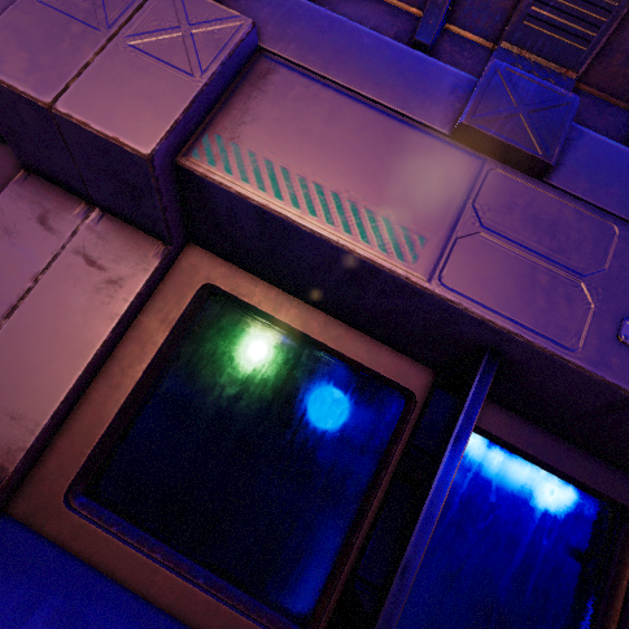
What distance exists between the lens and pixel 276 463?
2.09 metres

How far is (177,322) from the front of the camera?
6.75 ft

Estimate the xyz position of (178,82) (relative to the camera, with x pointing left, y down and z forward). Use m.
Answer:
(0.52, -0.90, 1.56)

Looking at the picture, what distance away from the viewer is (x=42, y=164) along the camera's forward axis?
1927mm

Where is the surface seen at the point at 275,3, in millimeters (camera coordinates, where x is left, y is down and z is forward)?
(177, -1433, 1795)

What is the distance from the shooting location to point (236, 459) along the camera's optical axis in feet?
6.86

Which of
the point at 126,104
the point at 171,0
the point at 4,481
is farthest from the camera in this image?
the point at 4,481

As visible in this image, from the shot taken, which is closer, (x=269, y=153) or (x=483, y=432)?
(x=269, y=153)

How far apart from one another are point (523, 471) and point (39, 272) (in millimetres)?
2508

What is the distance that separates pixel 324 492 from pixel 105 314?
1316 mm

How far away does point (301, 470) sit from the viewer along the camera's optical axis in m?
2.09

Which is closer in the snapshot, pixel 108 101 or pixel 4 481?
pixel 108 101

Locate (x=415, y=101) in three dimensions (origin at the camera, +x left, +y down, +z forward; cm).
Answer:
(-44, -92, 170)

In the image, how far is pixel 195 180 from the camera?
1677 millimetres

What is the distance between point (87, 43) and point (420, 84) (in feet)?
4.48

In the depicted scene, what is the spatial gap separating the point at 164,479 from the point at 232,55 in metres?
1.92

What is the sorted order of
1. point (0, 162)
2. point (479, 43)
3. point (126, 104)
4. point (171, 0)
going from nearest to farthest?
point (126, 104) < point (171, 0) < point (479, 43) < point (0, 162)

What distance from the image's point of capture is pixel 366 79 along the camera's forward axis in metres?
1.72

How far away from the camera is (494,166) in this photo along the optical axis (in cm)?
166

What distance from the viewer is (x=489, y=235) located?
1.59 m

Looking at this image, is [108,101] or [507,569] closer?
[108,101]

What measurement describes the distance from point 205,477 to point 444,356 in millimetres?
1263

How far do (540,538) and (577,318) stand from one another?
117cm
